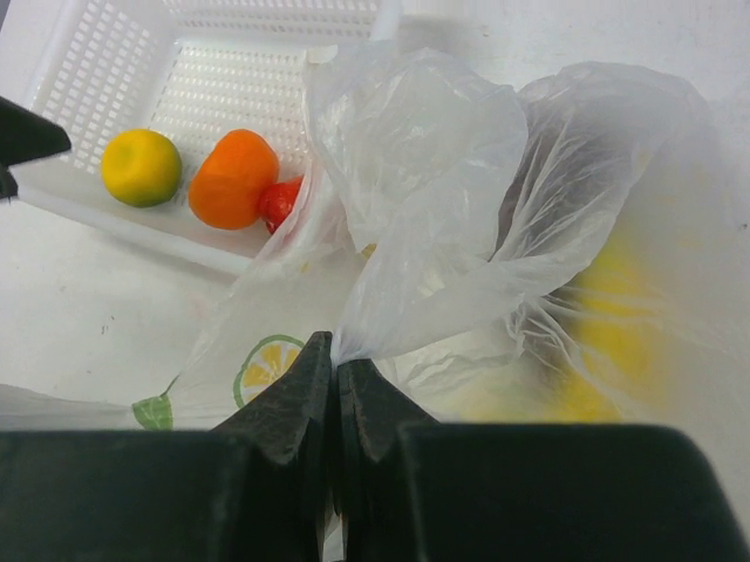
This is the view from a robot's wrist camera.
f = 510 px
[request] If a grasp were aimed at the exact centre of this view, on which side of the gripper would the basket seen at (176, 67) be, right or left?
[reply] left
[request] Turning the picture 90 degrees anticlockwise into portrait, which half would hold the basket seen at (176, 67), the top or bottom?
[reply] bottom
